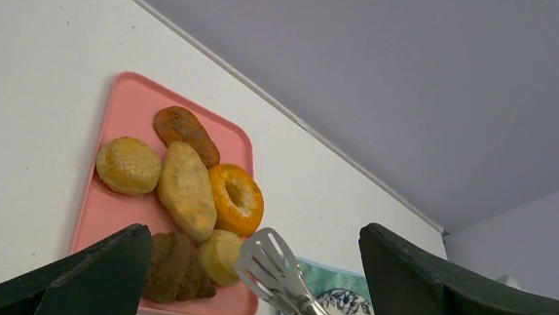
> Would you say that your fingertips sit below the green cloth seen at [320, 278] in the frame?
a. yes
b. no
b.
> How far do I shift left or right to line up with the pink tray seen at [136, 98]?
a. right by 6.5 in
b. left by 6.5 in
b.
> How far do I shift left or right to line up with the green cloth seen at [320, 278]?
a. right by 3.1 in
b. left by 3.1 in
a.
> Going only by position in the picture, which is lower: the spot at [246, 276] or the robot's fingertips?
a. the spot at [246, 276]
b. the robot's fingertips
a.
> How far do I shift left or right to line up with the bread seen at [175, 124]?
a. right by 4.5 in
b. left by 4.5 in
b.
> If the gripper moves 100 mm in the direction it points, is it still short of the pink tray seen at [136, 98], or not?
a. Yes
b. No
a.
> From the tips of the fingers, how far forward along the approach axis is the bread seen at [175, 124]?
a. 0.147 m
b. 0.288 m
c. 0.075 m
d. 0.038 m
b.
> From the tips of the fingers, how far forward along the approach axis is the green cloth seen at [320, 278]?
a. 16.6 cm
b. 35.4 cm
a.
